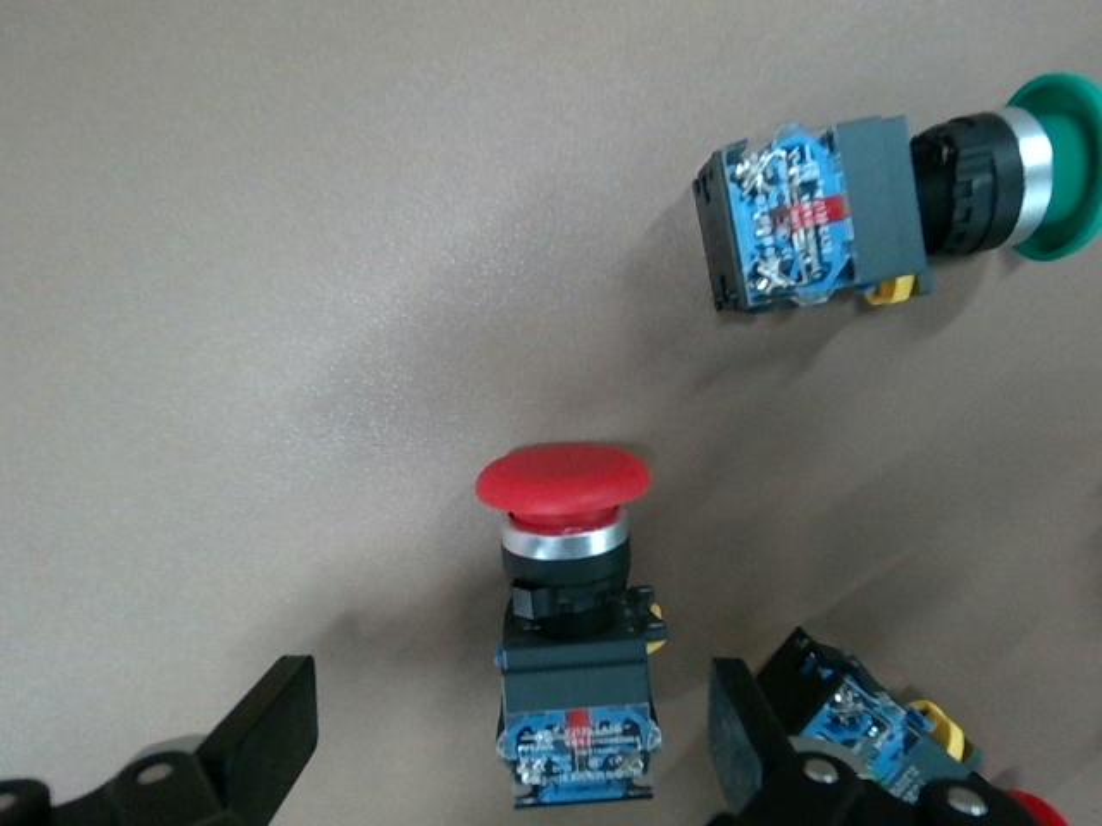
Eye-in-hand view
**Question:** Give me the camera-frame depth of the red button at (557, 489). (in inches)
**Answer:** I'd say 5.4 inches.

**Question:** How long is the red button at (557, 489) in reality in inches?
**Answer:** I'd guess 1.4 inches.

